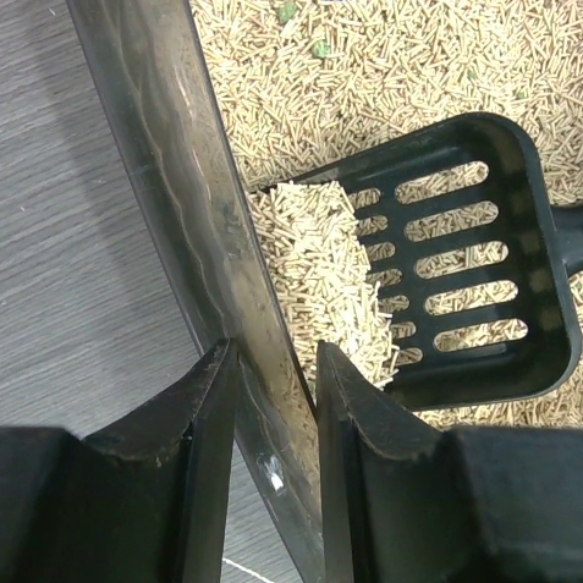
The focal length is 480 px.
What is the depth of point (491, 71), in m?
0.213
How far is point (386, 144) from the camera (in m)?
0.177
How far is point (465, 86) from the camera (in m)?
0.212
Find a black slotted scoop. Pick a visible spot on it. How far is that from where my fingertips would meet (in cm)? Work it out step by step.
Where the fingertips would meet: at (272, 350), depth ≈ 14.9 cm
Black slotted scoop: at (550, 241), depth ≈ 15.8 cm
Ahead = object depth - fingertip depth = 15.8 - 14.9 = 0.9 cm
Right of the fingertips ≈ 9.2 cm
Down from the fingertips ≈ -3.5 cm
Straight-line distance = √(ahead² + right² + down²) = √(0.9² + 9.2² + (-3.5)²) = 9.9 cm
